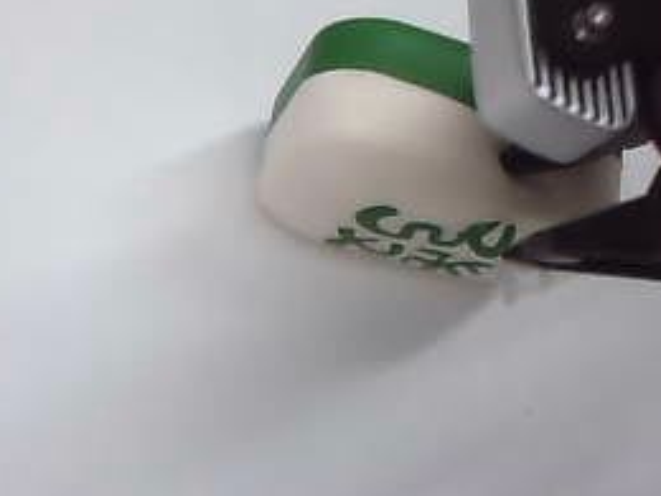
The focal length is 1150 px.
Estimate, in the real 3D scene, the distance from the point at (74, 385) to the point at (619, 47). Use meters. Format: JSON -> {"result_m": 0.194}
Which lies at a shorter distance from the camera: the point at (647, 209) or the point at (21, 171)? Format: JSON -> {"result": "point at (647, 209)"}
Estimate depth: the point at (181, 75). Use meters. Format: JSON -> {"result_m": 0.410}
What is the direct line distance between the point at (181, 75) and the point at (647, 209), in meters? Format: JSON -> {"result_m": 0.190}
How far is the point at (280, 44) from where the picture was taken, in meters? Format: JSON -> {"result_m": 0.431}
